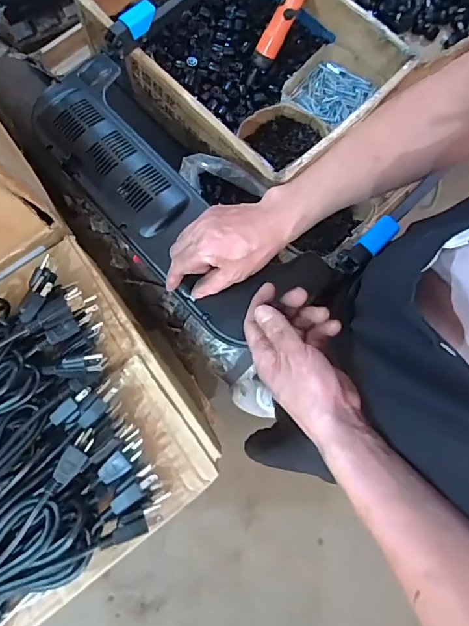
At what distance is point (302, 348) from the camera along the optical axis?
459mm

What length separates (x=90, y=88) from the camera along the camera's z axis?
592 mm

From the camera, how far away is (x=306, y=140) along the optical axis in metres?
0.785

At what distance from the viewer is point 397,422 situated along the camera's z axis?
1.441 ft

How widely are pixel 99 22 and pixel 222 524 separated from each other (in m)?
1.291

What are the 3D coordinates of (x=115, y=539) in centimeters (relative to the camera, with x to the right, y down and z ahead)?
(-12.5, 21.7, 48.7)

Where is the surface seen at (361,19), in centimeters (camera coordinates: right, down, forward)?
(21.2, -50.4, 71.1)

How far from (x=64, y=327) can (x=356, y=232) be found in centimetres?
50.2

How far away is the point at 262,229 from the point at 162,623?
1.301m

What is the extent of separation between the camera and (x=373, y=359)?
44.8cm

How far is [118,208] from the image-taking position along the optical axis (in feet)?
1.862

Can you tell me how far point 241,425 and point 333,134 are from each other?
99.7 centimetres

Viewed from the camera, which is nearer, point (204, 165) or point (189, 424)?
point (189, 424)

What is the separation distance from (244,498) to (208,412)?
69.3cm

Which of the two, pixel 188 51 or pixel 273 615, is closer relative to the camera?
pixel 188 51

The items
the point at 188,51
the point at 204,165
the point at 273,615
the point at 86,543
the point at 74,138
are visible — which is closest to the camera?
the point at 86,543

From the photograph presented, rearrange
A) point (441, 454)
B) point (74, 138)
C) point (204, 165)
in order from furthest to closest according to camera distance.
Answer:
1. point (204, 165)
2. point (74, 138)
3. point (441, 454)

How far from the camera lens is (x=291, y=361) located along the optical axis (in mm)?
459

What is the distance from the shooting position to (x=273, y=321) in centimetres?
48.6

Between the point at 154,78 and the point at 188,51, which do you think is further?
the point at 188,51

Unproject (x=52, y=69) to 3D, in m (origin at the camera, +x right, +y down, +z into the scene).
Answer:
(-0.395, -0.531, 0.855)

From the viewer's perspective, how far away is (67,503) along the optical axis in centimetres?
50.1

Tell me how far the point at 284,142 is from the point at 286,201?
0.365m
